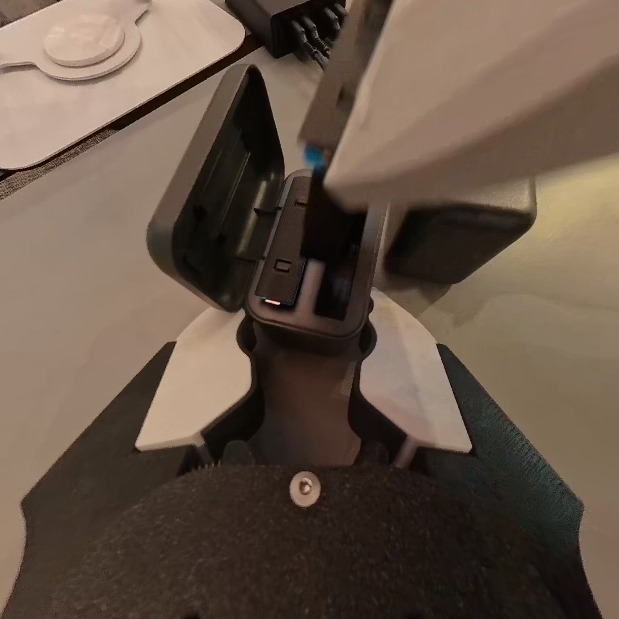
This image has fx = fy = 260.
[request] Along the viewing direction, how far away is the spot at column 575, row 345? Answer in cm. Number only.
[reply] 14.2
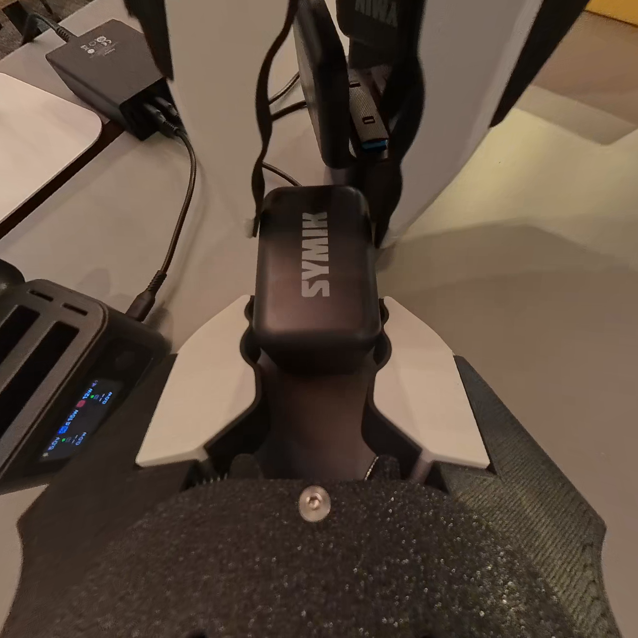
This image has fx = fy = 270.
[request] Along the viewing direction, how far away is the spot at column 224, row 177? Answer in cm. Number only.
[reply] 8.8
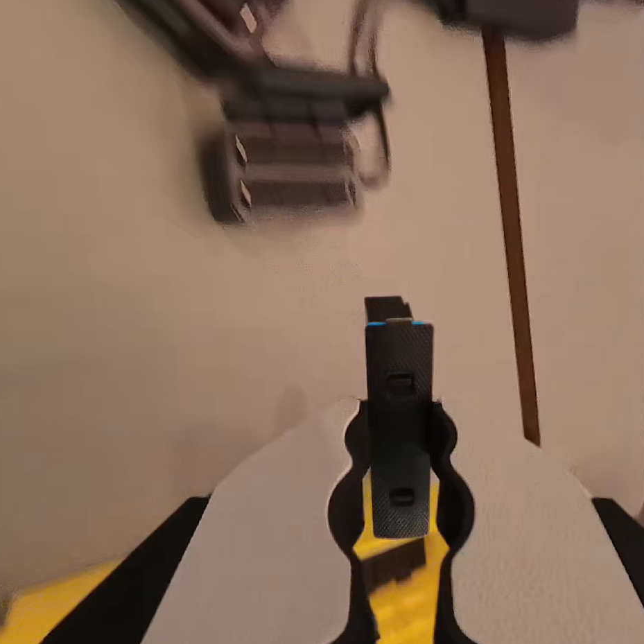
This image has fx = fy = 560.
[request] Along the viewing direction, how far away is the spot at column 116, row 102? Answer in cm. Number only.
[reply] 33.4
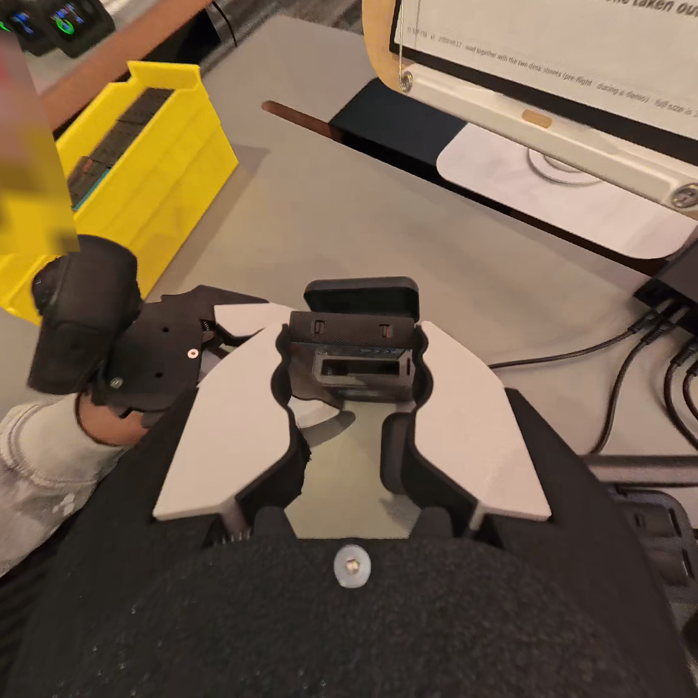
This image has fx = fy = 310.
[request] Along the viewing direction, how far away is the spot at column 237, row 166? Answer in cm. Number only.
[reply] 40.5
